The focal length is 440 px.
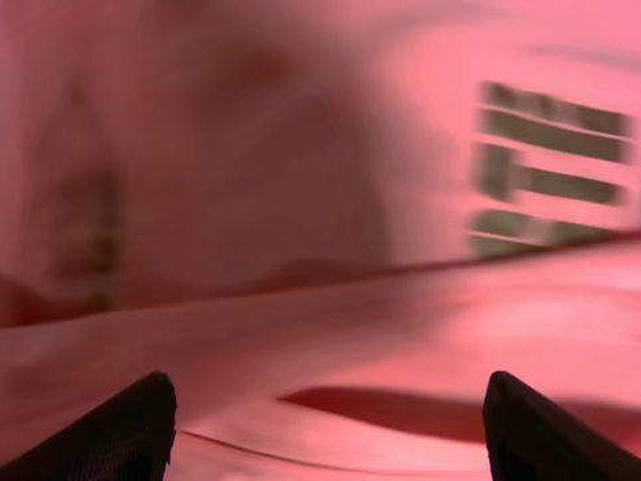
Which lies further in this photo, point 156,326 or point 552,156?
point 552,156

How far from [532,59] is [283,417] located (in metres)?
0.148

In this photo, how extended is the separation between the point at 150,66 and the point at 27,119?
0.117 ft

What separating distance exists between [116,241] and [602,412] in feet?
0.587

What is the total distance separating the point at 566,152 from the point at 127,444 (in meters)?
0.163

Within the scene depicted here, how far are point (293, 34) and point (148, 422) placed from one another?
0.113 metres

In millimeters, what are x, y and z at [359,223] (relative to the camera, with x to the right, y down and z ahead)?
(13, -5, 138)

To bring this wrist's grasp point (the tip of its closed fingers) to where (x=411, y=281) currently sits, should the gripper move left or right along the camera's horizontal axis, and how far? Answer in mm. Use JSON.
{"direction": "right", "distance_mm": 30}

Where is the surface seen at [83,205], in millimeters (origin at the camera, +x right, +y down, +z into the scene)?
(-65, -10, 119)

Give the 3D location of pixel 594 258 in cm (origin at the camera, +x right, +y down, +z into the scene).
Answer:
(10.2, 0.7, 15.9)

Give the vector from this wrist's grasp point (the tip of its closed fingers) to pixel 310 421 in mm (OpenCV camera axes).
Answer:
(-3, 22, 39)

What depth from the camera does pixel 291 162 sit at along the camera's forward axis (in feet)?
0.437

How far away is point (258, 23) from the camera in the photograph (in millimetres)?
131

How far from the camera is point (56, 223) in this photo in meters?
0.118

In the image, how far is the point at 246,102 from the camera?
0.426 ft

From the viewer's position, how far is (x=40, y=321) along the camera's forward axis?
4.60 inches

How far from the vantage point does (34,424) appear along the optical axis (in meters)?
0.116

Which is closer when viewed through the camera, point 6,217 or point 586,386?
point 6,217

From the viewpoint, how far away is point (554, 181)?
0.510 ft

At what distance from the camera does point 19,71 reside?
116 mm

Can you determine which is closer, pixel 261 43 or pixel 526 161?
pixel 261 43

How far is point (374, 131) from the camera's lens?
13.9 centimetres

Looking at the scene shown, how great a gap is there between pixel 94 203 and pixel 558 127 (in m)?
0.157

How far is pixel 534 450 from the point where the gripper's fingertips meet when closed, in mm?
43

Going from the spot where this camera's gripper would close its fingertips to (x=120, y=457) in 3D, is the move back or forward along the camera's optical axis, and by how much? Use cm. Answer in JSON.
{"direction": "back", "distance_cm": 2.2}
